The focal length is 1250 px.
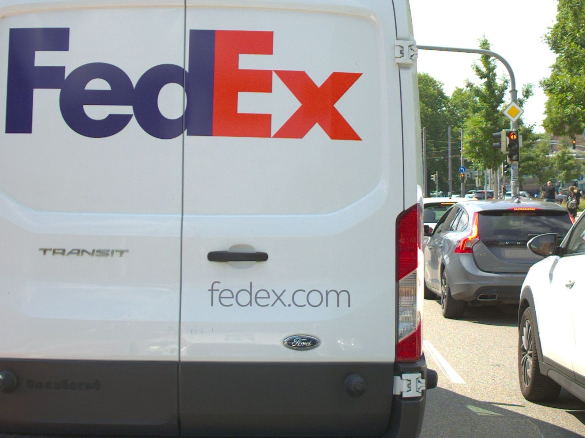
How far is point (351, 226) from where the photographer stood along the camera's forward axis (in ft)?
16.2

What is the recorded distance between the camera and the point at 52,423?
16.0ft

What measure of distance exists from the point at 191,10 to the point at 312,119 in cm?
65

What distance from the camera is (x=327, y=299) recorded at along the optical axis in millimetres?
4902

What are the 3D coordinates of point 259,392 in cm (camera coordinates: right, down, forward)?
(-13, 67, 484)

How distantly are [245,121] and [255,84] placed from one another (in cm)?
15

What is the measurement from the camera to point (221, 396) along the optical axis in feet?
15.8

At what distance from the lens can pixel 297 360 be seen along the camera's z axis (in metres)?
4.84

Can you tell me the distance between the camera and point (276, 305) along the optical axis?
4893 mm

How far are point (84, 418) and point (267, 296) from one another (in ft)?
2.85

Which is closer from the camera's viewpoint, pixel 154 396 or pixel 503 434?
pixel 154 396

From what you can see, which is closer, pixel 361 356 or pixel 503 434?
pixel 361 356

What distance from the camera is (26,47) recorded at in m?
5.02

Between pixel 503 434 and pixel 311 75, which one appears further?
pixel 503 434

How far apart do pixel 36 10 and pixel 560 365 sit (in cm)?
482

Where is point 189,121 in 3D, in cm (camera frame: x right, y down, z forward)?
(-41, -38, 495)

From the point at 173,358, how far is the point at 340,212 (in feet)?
2.85

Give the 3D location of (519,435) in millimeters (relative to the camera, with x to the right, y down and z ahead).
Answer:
(1459, 1387, 8092)

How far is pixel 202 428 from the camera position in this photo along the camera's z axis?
4853 mm

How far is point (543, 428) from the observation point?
8.40m

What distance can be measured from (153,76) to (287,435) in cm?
150
